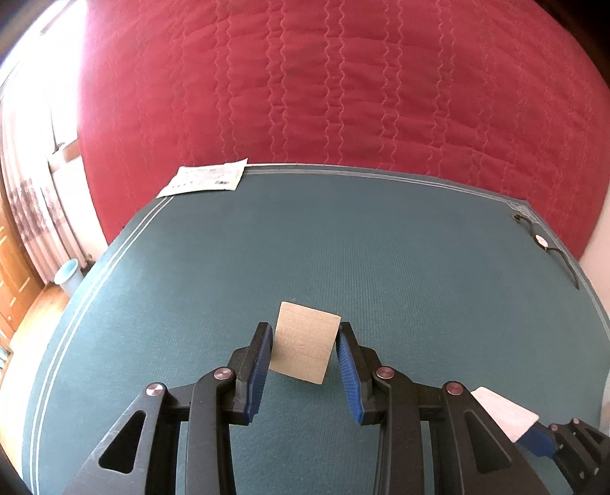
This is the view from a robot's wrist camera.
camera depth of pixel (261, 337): 0.11 m
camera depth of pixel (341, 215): 0.27 m
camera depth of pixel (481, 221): 0.28 m
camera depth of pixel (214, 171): 0.36 m
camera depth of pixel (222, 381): 0.07 m
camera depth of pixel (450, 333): 0.15 m
